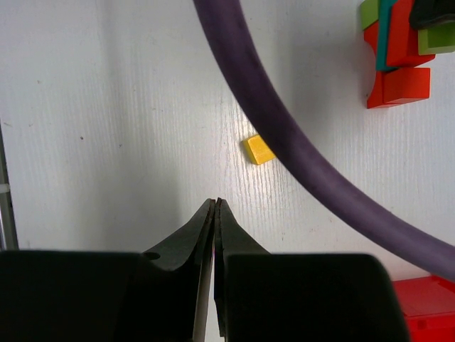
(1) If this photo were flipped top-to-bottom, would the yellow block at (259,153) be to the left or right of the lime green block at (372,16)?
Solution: Left.
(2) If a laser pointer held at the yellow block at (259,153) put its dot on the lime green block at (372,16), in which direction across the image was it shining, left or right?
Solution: Right.
